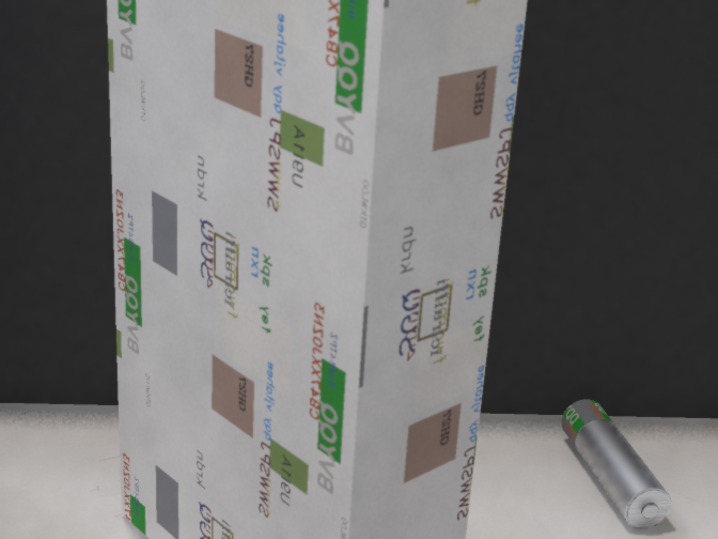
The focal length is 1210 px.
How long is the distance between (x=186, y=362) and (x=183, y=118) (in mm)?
61

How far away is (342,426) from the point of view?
25.2cm

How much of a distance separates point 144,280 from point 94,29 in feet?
0.28

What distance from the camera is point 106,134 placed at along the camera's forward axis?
0.36 m

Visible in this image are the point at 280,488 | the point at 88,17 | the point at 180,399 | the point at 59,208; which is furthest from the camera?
the point at 59,208

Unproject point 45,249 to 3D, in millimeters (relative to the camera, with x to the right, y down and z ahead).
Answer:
(-96, -6, 371)

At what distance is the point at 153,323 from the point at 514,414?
14.9cm

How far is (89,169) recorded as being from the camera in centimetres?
36.1

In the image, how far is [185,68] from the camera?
0.866 feet

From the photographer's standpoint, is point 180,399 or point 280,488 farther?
point 180,399

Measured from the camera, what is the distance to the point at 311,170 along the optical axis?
0.24 metres

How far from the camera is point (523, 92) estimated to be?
0.36 metres

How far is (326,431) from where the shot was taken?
0.841ft

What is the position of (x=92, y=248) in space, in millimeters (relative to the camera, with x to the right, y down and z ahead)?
(-81, -6, 372)

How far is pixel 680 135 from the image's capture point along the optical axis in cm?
36.6

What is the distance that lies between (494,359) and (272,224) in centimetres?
16.0

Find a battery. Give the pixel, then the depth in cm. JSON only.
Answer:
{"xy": [615, 464], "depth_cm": 35.7}
